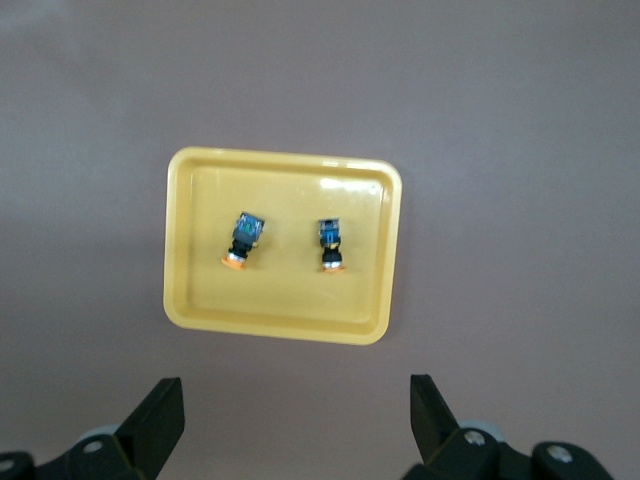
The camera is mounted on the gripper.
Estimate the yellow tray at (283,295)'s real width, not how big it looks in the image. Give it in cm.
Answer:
33.0 cm wide.
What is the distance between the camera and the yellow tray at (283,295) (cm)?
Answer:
Its depth is about 58.8 cm.
